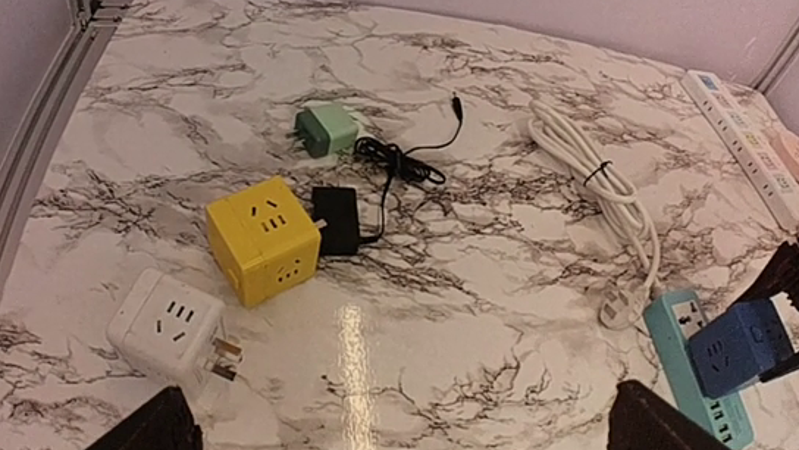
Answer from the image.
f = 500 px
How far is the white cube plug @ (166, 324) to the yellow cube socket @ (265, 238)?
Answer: 84mm.
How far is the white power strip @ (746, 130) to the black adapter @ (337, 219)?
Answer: 637mm.
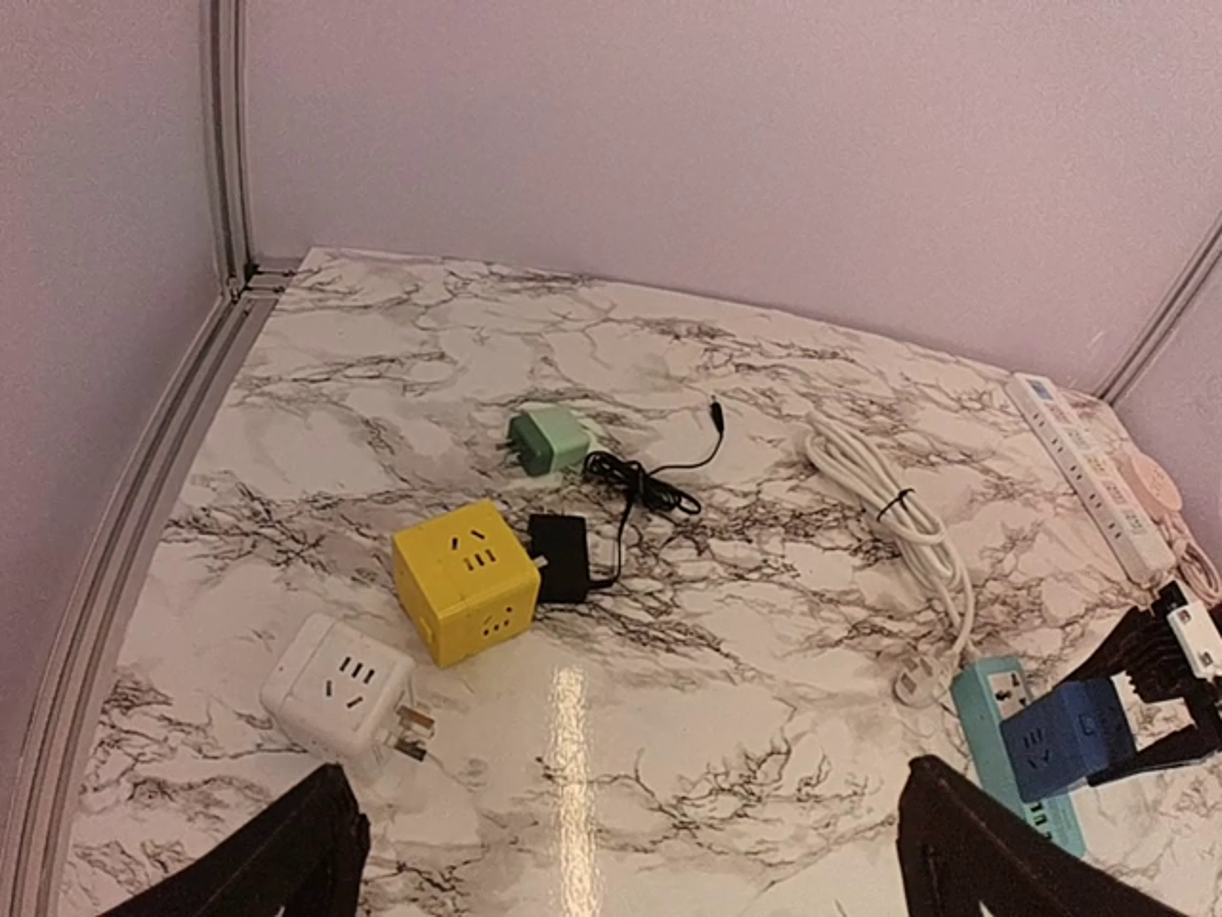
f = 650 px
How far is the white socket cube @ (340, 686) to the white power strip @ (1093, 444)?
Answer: 806mm.
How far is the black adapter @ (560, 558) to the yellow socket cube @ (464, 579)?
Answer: 76mm.
